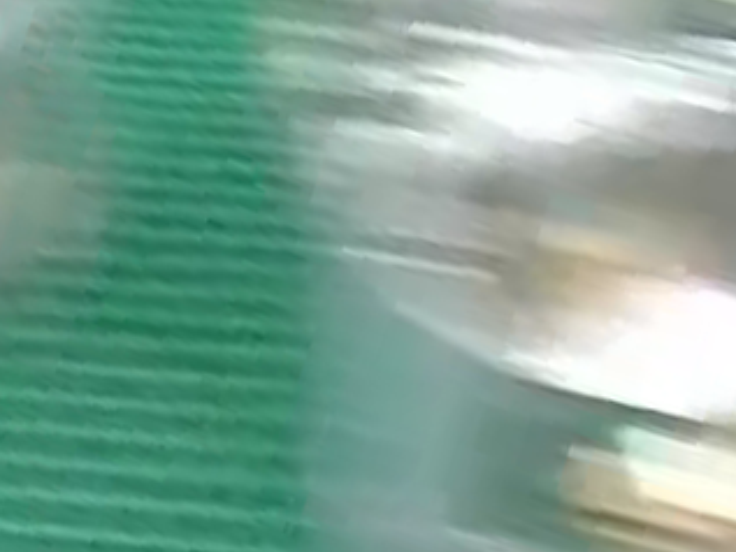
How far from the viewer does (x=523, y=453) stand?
35.6 cm

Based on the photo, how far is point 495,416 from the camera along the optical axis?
357 mm

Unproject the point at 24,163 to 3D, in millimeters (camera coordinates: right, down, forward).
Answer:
(-83, -27, 441)

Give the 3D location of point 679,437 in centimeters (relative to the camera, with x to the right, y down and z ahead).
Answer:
(5.8, 3.0, 34.8)

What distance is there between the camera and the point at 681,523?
1.148 ft

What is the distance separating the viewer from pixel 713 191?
0.396 metres

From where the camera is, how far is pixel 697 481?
34.9 cm

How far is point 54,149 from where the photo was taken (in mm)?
443

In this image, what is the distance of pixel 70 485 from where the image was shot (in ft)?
1.386

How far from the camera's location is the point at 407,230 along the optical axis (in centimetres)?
39.6

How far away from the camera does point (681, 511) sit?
35.0 cm

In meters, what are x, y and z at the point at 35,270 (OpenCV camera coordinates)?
(-0.081, -0.001, 0.444)
